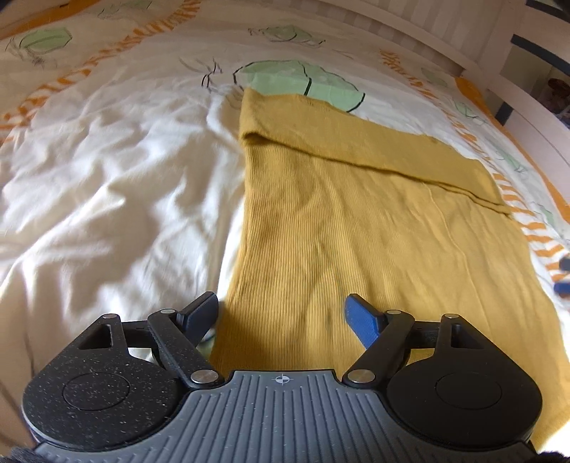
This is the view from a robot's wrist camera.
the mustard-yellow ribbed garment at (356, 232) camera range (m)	0.191
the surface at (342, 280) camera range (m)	0.160
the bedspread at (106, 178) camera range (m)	0.161
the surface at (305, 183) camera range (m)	0.214
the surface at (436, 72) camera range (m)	0.860
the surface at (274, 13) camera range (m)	0.748
